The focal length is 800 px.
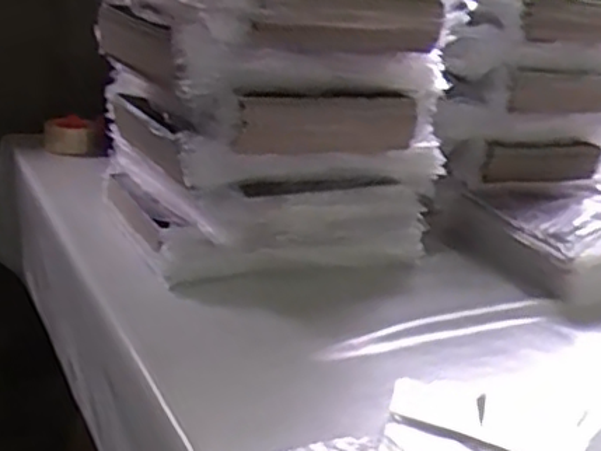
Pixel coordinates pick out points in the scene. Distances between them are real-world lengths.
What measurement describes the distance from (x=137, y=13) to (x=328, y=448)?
0.624 m

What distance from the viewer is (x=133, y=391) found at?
0.830 m

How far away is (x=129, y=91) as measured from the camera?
111.7 cm

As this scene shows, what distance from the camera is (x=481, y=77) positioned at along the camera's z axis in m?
1.322

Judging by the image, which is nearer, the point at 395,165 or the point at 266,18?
the point at 266,18

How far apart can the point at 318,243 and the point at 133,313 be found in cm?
26.3

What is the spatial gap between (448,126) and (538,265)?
32.6 cm

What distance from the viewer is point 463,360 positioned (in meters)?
0.872

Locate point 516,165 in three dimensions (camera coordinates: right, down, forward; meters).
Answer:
(0.355, -0.098, 1.329)

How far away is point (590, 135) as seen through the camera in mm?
1426

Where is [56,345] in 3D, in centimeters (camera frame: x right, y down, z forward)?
(-34.7, 17.0, 112.1)

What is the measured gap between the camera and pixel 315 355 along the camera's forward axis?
861mm

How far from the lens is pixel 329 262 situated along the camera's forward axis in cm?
106.9

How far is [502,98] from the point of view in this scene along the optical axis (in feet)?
4.420

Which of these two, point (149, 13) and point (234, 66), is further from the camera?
point (149, 13)

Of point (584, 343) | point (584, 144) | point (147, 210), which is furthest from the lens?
point (584, 144)

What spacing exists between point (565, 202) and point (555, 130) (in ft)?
0.798

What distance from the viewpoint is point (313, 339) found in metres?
0.902

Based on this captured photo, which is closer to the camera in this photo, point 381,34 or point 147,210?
point 381,34

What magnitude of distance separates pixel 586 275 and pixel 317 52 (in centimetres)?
46.3

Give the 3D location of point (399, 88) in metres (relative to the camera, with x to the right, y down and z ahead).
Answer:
(0.123, -0.169, 0.995)

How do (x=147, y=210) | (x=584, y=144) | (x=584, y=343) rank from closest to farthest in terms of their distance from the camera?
1. (x=584, y=343)
2. (x=147, y=210)
3. (x=584, y=144)

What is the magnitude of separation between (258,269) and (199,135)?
0.200 metres
